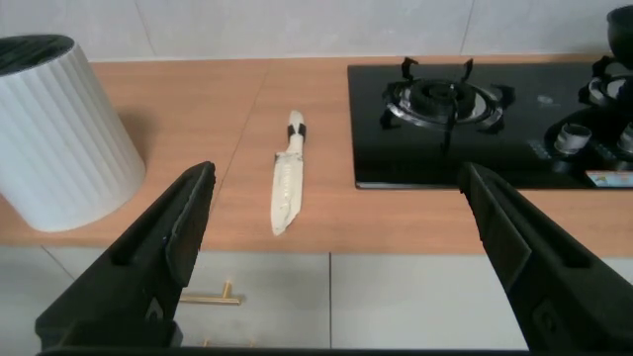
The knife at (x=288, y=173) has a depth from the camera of forty-seven centimetres.
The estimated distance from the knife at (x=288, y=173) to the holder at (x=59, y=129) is twenty-seven centimetres.
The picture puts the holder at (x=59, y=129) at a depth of thirty-six centimetres.
